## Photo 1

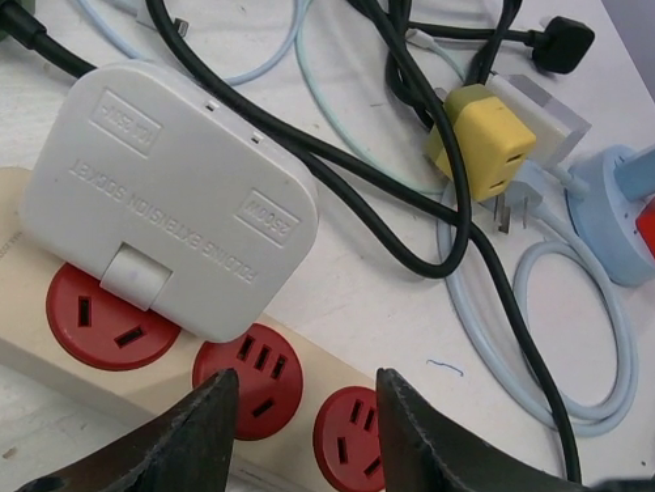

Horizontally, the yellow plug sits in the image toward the right.
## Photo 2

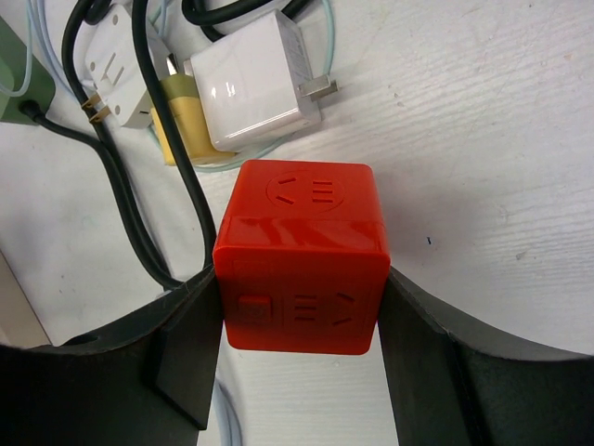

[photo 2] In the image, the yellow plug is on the left.
